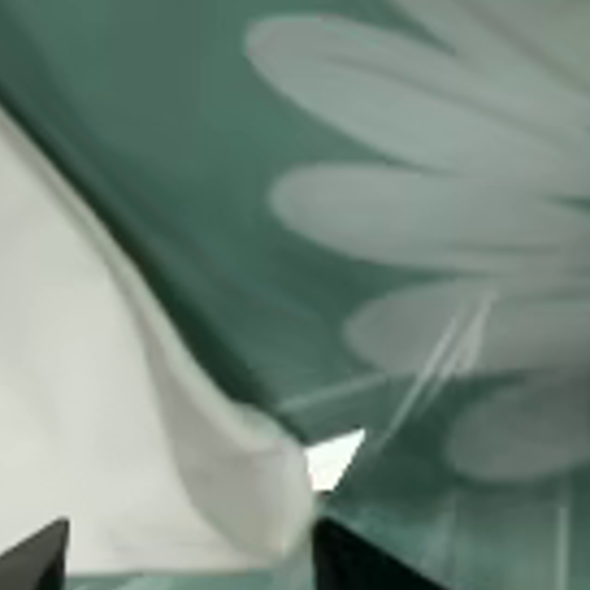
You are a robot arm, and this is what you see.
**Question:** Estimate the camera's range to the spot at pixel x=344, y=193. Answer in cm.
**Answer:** 14.7 cm

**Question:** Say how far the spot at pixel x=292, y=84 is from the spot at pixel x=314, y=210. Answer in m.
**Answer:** 0.021 m

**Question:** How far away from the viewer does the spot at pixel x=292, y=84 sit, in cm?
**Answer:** 13.9 cm

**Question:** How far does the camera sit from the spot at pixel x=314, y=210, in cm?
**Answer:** 15.1 cm

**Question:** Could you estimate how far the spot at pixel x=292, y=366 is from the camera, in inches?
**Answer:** 6.8 in

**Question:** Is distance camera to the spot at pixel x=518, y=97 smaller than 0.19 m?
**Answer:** Yes

